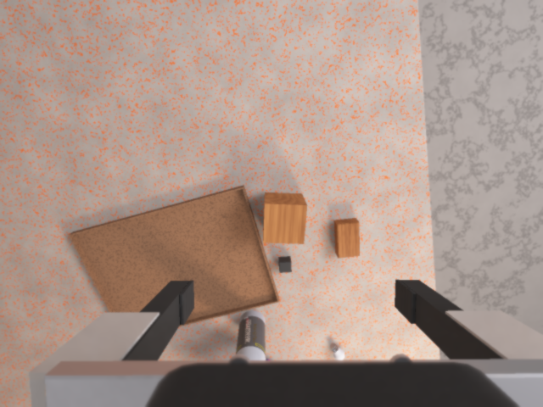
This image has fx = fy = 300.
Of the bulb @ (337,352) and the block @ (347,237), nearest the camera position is the block.
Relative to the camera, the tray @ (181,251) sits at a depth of 0.489 m.
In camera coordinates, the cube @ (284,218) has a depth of 0.415 m.
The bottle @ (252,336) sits 0.472 m from the camera.
